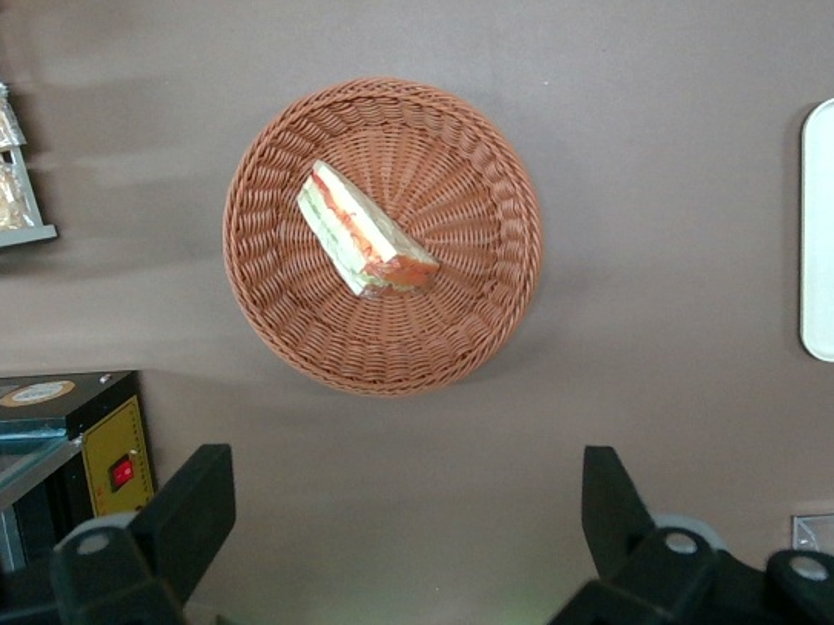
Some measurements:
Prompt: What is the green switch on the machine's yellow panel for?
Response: The switch is red, not green.

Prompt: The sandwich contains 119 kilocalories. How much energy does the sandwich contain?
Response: The sandwich contains 119 kilocalories.

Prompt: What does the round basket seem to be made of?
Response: It seems to be made of woven wicker or a similar-looking material.

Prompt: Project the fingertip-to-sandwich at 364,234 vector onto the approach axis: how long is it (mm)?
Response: 336

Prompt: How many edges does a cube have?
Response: Twelve edges.

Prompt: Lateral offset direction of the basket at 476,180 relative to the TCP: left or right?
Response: right

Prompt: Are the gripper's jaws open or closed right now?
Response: They're open.

